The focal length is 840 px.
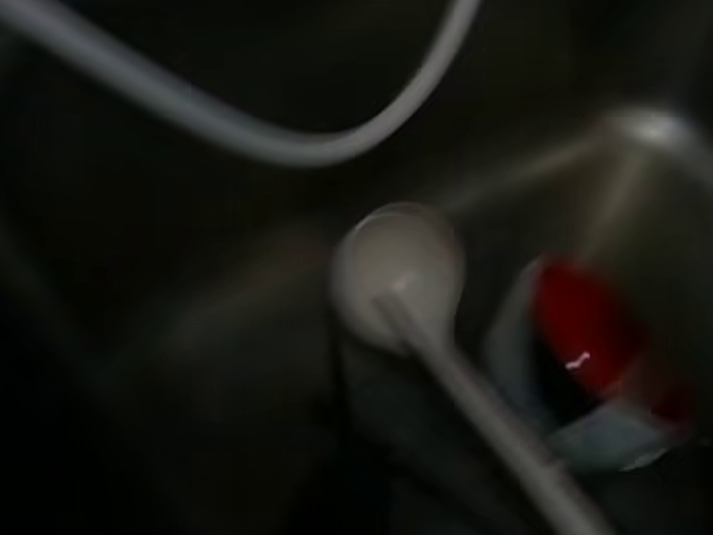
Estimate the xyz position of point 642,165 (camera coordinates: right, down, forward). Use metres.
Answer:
(0.193, -0.069, 0.553)

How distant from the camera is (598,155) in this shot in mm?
550

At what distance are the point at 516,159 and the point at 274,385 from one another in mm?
221

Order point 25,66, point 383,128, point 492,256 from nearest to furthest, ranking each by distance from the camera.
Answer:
1. point 25,66
2. point 383,128
3. point 492,256

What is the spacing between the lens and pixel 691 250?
0.509 metres

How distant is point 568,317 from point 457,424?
75 mm

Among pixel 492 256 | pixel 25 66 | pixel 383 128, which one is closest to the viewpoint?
pixel 25 66

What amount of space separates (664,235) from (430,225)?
0.582 feet

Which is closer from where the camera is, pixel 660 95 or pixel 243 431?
pixel 243 431

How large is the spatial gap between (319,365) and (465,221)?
137 mm

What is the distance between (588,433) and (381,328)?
0.378ft

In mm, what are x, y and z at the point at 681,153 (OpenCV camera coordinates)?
(219, -78, 551)

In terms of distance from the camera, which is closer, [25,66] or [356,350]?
[25,66]

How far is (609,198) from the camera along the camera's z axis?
1.745 feet

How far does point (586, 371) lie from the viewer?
0.369 meters

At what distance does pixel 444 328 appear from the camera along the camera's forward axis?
424 mm

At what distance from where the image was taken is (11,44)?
27.2cm

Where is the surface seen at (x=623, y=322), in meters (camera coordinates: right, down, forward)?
(0.137, 0.027, 0.415)

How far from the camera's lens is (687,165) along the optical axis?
54.8cm

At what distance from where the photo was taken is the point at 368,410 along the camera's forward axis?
15.78 inches

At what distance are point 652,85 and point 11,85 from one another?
411 millimetres

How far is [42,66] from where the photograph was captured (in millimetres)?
281
